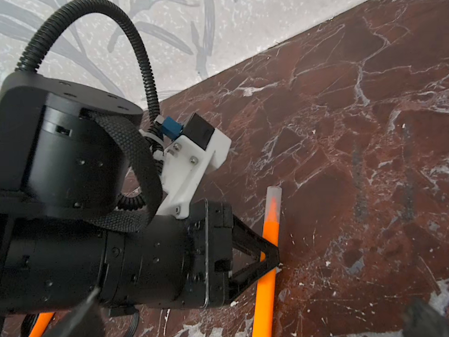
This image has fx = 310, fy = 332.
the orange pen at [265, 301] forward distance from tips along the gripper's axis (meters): 0.12
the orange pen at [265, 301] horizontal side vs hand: right
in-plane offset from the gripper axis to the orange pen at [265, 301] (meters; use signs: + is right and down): 0.02, 0.16
